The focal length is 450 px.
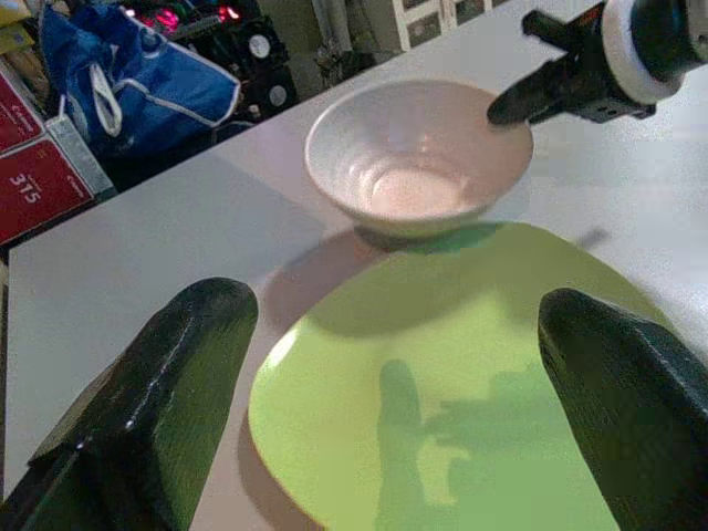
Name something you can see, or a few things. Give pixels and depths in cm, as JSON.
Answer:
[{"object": "plate", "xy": [443, 387], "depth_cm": 24.6}, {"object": "bowl", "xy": [415, 155], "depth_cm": 39.6}]

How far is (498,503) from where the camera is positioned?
188mm

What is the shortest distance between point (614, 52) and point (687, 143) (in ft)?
0.57

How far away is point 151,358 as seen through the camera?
0.07 metres

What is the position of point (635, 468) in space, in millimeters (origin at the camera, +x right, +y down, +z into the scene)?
(42, 32, 69)

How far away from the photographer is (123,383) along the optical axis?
0.204 ft

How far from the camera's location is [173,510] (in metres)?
0.07

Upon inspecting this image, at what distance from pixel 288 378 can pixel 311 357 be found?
0.02 meters

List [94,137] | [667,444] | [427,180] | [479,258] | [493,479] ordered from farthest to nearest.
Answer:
[94,137] → [427,180] → [479,258] → [493,479] → [667,444]

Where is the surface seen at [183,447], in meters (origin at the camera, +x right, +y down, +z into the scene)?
(-0.027, 0.028, 0.068)

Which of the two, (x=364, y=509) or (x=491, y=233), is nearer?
(x=364, y=509)

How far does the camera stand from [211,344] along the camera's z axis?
7.6 cm

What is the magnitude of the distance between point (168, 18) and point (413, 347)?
1194mm

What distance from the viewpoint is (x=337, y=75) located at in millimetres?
953

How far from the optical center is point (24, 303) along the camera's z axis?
0.47 metres

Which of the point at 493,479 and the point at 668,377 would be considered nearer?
the point at 668,377

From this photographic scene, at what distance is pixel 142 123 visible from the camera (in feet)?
2.42

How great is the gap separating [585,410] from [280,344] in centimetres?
22.8
